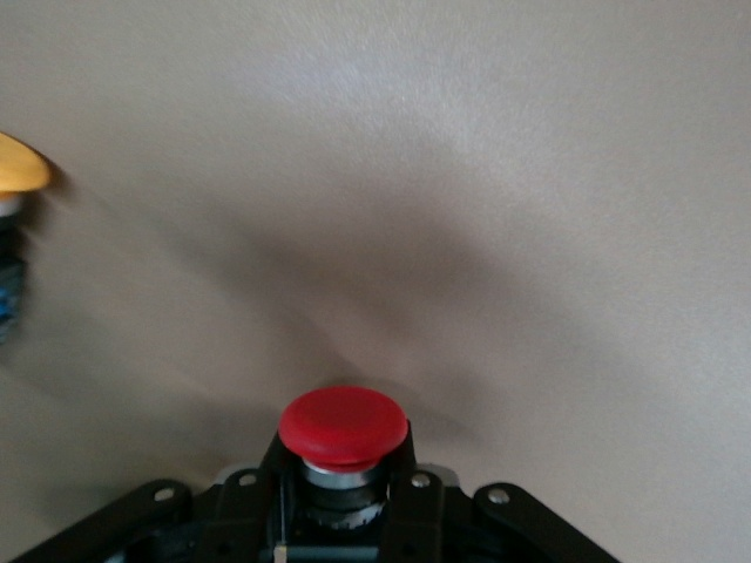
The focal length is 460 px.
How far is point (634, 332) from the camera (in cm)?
16.4
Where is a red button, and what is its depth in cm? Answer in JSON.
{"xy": [343, 428], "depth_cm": 13.6}
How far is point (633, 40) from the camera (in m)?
0.139
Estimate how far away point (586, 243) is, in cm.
15.6
